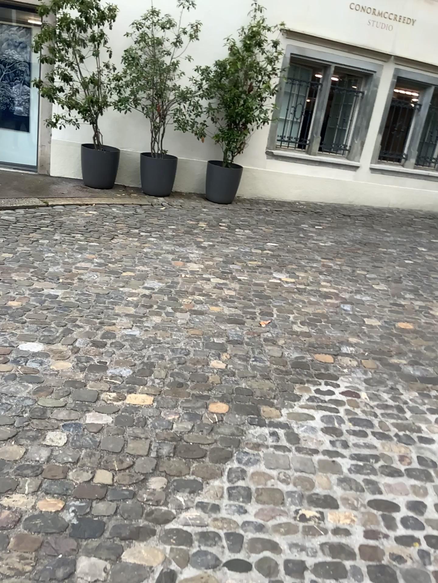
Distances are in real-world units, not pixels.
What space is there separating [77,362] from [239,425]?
3.09ft

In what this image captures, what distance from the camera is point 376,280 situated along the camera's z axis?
451cm

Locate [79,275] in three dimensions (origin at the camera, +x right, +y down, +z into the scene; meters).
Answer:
(-1.06, -0.07, 3.71)

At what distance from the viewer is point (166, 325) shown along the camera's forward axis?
3.09 meters

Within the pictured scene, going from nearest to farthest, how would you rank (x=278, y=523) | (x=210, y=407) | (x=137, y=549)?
(x=137, y=549) → (x=278, y=523) → (x=210, y=407)

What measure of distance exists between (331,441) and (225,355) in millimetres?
849

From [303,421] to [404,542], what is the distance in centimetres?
70

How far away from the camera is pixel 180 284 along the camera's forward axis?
3.78 metres

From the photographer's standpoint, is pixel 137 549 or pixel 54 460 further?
pixel 54 460

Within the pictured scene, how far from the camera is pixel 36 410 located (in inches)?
84.0

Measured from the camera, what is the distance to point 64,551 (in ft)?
4.91

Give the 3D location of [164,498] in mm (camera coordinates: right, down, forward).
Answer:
(-194, 769, 1740)

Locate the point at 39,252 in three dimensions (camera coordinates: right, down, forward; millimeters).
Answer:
(-1515, -274, 4090)

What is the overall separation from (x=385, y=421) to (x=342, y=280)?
7.10 ft

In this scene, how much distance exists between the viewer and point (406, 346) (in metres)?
3.20

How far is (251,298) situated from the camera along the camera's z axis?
3678 millimetres

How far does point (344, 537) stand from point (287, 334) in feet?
5.22

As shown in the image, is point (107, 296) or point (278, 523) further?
point (107, 296)

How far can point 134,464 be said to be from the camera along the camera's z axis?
6.18 feet

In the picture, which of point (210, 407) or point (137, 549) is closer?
point (137, 549)

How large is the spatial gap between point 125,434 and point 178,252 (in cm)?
266

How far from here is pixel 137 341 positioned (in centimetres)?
285

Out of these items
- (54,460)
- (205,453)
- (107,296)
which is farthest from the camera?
(107,296)
